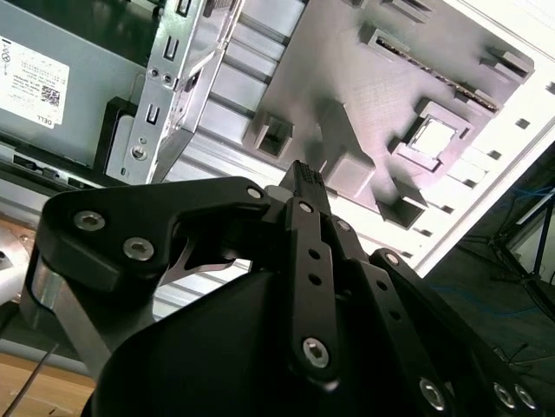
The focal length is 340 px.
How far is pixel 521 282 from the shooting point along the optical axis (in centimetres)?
114.4

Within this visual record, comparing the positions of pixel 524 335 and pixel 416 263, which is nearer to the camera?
pixel 416 263

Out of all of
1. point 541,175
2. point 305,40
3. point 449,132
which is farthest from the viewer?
point 541,175

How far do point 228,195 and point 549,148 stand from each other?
1.544 metres

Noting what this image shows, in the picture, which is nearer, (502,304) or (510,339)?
(502,304)

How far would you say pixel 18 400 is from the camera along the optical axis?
0.500m

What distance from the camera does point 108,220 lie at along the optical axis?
0.255 feet

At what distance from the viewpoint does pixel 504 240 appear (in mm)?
1341

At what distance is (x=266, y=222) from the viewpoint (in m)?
0.113

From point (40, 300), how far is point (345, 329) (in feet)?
0.239

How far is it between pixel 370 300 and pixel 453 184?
0.367 meters

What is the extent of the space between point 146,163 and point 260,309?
6.21 inches

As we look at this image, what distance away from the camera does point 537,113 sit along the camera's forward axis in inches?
13.91

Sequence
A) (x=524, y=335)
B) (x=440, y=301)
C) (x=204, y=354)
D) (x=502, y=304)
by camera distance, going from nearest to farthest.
1. (x=204, y=354)
2. (x=440, y=301)
3. (x=502, y=304)
4. (x=524, y=335)

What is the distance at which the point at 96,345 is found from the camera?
68 mm

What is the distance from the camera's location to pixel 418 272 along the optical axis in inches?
18.55

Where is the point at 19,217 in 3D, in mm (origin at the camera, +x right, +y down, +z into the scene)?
(-341, 15, 449)

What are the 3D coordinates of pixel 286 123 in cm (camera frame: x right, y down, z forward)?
(1.0, -8.6, 35.6)

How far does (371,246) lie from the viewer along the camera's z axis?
45.5 cm

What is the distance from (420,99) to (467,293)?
1597mm

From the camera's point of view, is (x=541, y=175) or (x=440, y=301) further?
(x=541, y=175)

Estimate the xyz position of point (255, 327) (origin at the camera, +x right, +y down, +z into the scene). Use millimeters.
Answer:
(-5, 26, 73)

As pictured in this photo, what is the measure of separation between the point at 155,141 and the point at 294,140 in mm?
198
